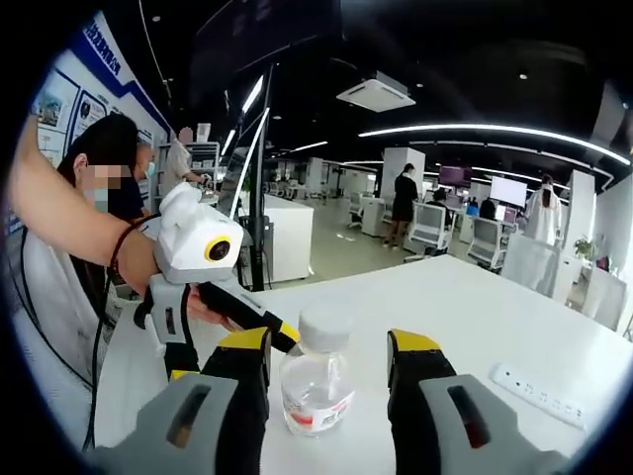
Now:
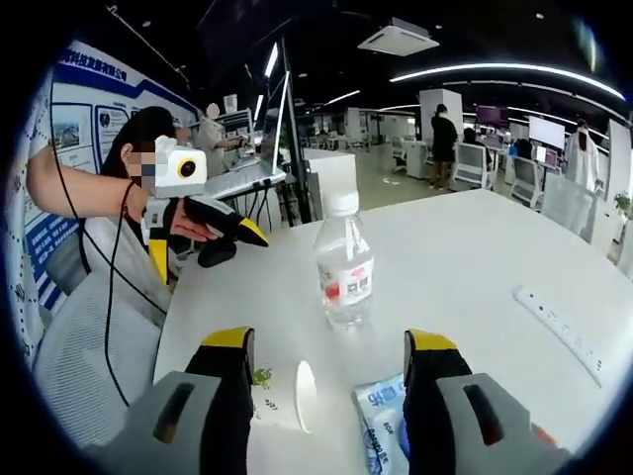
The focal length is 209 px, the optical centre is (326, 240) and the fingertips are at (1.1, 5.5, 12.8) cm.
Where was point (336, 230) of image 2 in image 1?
[316, 367]
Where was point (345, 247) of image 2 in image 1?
[327, 389]
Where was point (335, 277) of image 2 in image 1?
[309, 412]
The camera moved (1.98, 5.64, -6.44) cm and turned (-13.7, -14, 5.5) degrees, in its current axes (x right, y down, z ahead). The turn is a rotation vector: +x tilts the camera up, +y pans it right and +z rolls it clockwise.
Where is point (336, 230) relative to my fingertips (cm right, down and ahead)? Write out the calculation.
Same point in image 1: (316, 367)
Lens distortion: too large to triangulate
Depth: about 18.9 cm
Right of the camera = (x - centre x) * depth / focal length = (336 - 326) * 18.9 / 209 = 0.9 cm
Down from the camera = (y - centre y) * depth / focal length = (230 - 240) * 18.9 / 209 = -0.9 cm
From the fingertips = (right, down, depth) - fingertips = (0.9, -0.9, 18.9) - (1.1, 5.5, 12.8) = (-0.2, -6.4, 6.1) cm
Is that point where the fingertips would close? no
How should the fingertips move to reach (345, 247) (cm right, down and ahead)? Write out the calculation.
Same point in image 1: (327, 389)
Lens distortion: too large to triangulate
Depth: about 18.9 cm
Right of the camera = (x - centre x) * depth / focal length = (345 - 326) * 18.9 / 209 = 1.7 cm
Down from the camera = (y - centre y) * depth / focal length = (247 - 240) * 18.9 / 209 = 0.6 cm
From the fingertips = (right, down, depth) - fingertips = (1.7, 0.6, 18.9) - (1.1, 5.5, 12.8) = (0.6, -4.9, 6.1) cm
Is that point where the fingertips would close? no
